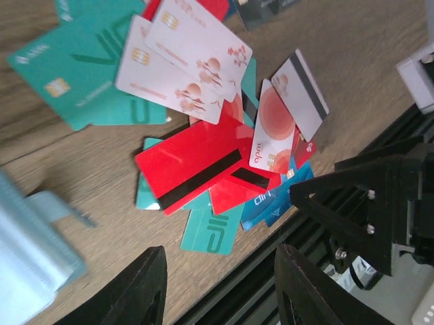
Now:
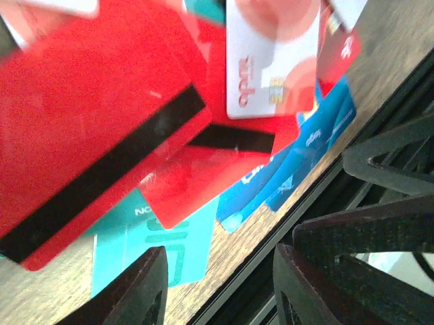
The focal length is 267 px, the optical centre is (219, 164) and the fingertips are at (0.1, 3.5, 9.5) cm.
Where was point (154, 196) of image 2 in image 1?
[214, 197]
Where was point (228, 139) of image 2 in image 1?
[247, 176]
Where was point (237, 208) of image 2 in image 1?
[250, 218]
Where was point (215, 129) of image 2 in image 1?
[243, 170]
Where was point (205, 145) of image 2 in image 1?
[237, 177]
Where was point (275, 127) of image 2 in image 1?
[269, 177]
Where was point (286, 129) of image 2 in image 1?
[274, 179]
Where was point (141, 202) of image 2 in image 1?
[209, 199]
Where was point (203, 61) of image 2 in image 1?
[243, 141]
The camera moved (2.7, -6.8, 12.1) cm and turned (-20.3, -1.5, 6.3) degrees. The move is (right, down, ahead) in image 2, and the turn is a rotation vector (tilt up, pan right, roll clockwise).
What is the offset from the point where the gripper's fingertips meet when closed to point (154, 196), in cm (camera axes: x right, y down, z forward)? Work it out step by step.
Match in image 1: (214, 197)
Lens distortion: small
Without the rotation = (214, 197) rotated by (20.3, 1.5, -6.3) degrees = (219, 101)
Disparity in y = 101 - 196 = -95 px
Pixels from centre = 101 - 164 = -63 px
Depth = (focal length * move down - pixels from centre * move ahead) / disparity = (267 * (-6.8) - (-63) * 12.1) / (-95) = (-1815.6 - (-762.3)) / (-95) = -1053.3 / (-95) = 11.1 cm
Right of the camera = (x - centre x) * depth / focal length = (154 - 219) * 11.1 / 267 = -2.7 cm
Down from the camera = (y - centre y) * depth / focal length = (196 - 164) * 11.1 / 267 = 1.3 cm
From the fingertips = (right, down, depth) - fingertips = (-2.7, 1.3, 11.1) - (0.1, 3.5, 9.5) = (-2.8, -2.2, 1.6) cm
Would closing now pinch that exact spot? no
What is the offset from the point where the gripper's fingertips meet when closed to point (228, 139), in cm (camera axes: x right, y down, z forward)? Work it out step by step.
Match in image 1: (247, 176)
Lens distortion: small
Without the rotation = (247, 176) rotated by (20.3, 1.5, -6.3) degrees = (252, 75)
Disparity in y = 75 - 139 = -64 px
Pixels from centre = 75 - 164 = -89 px
Depth = (focal length * move down - pixels from centre * move ahead) / disparity = (267 * (-6.8) - (-89) * 12.1) / (-64) = (-1815.6 - (-1076.9)) / (-64) = -738.7 / (-64) = 11.5 cm
Right of the camera = (x - centre x) * depth / focal length = (228 - 219) * 11.5 / 267 = 0.4 cm
Down from the camera = (y - centre y) * depth / focal length = (139 - 164) * 11.5 / 267 = -1.1 cm
From the fingertips = (right, down, depth) - fingertips = (0.4, -1.1, 11.5) - (0.1, 3.5, 9.5) = (0.3, -4.6, 2.0) cm
Would closing now pinch that exact spot? no
